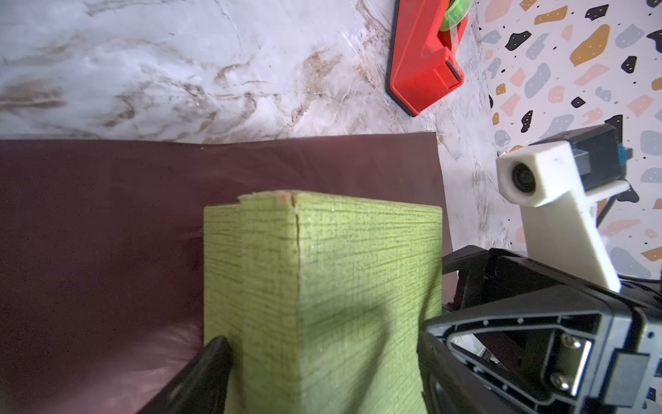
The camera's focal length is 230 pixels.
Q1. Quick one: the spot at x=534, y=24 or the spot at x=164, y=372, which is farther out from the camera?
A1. spot at x=534, y=24

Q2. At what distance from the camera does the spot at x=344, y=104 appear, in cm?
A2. 23.0

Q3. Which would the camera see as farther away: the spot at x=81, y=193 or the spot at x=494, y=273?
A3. spot at x=494, y=273

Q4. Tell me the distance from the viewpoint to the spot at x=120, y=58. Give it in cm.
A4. 12.5

